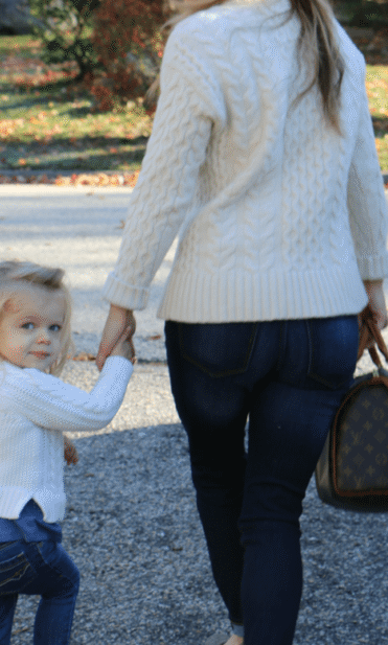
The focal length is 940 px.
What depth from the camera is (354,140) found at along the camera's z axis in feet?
6.76

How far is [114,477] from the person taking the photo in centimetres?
375

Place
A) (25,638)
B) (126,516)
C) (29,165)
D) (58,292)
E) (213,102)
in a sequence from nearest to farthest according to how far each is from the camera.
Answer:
(213,102) → (58,292) → (25,638) → (126,516) → (29,165)

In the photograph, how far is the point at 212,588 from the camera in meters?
2.98

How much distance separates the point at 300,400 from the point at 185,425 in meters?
0.30

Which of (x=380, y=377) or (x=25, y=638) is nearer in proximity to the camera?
(x=380, y=377)

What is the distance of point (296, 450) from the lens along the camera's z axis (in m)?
2.03

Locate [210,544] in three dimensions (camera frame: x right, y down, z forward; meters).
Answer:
(0.04, 0.55, 2.33)

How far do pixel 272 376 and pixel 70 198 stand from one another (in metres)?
8.09

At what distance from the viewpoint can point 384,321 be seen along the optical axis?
2.48 metres

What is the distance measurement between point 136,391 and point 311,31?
2904mm

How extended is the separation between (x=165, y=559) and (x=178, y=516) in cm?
30

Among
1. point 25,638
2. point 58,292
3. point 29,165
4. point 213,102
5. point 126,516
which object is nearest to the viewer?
point 213,102

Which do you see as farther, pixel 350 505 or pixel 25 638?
pixel 25 638

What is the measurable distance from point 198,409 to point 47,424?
349 mm

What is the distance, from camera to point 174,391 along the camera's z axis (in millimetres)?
2144

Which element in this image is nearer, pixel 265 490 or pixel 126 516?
pixel 265 490

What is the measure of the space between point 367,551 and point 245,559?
1.21 meters

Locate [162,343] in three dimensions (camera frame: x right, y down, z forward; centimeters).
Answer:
(-18, 12, 524)

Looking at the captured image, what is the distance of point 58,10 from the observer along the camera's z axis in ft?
52.7

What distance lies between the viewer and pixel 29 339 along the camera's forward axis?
2.15 meters

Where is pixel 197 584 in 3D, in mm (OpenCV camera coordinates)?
(10, 843, 3001)

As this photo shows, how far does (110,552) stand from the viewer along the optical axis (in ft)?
10.5
